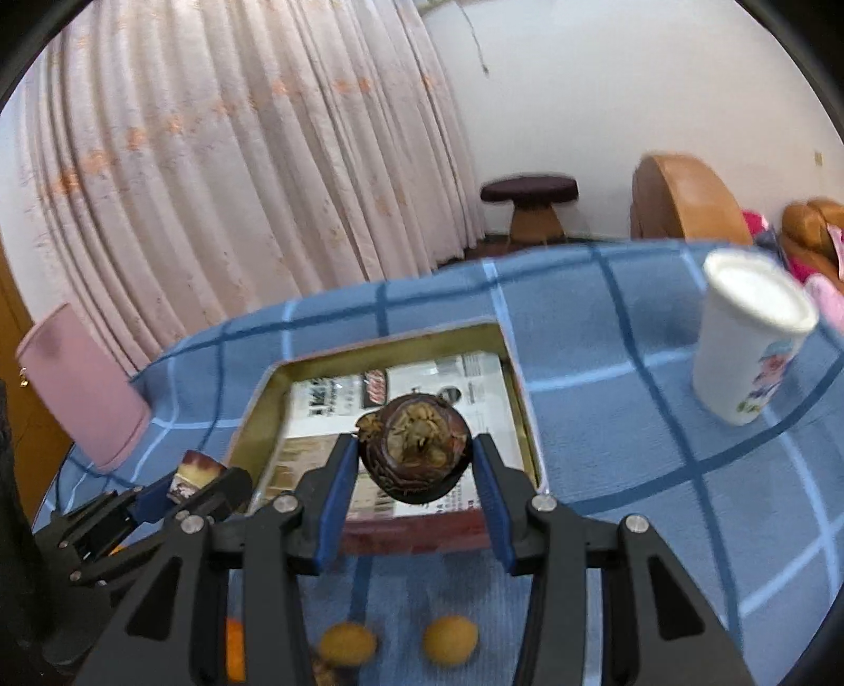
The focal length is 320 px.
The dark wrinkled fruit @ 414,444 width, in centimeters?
Roughly 4.0 centimeters.
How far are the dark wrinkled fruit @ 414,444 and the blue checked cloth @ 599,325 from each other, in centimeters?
Roughly 20.7 centimeters.
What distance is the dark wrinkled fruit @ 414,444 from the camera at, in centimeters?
Roughly 11.2 centimeters.
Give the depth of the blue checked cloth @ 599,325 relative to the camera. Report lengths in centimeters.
Roughly 23.6 centimeters.
